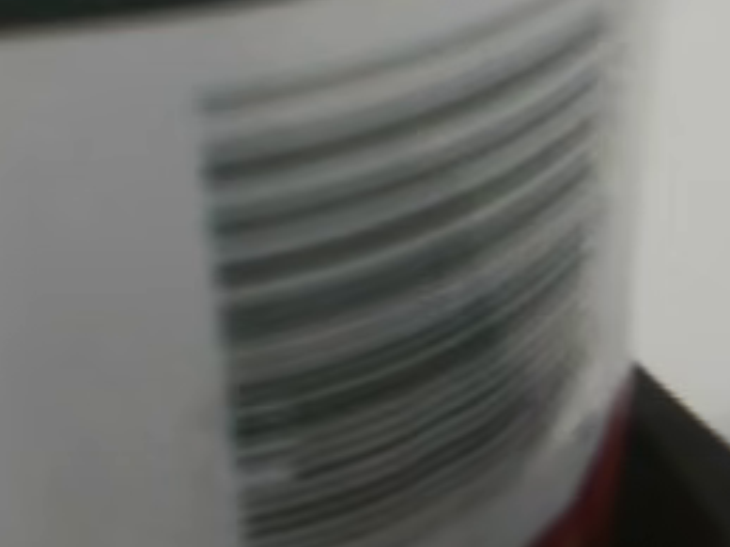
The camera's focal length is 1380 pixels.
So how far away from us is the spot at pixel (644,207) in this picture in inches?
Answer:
10.6 inches.
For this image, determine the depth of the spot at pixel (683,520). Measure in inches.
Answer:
3.6 inches.
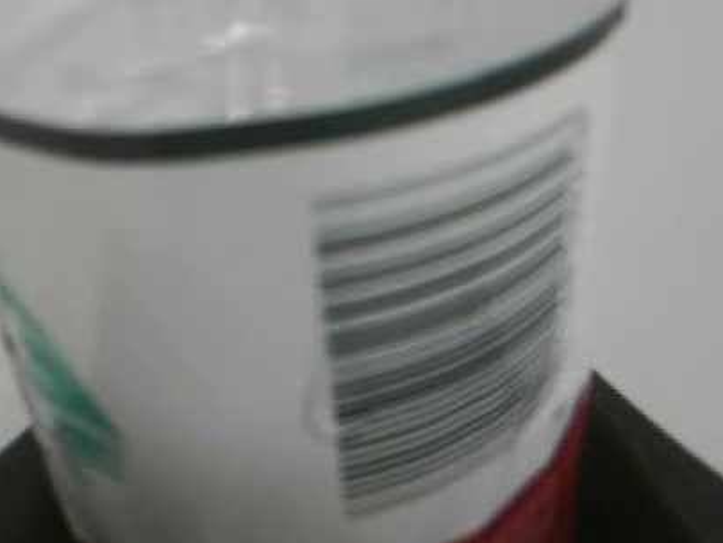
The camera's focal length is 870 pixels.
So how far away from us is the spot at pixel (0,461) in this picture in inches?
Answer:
3.5 inches.
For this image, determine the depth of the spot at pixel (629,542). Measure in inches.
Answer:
3.3 inches.
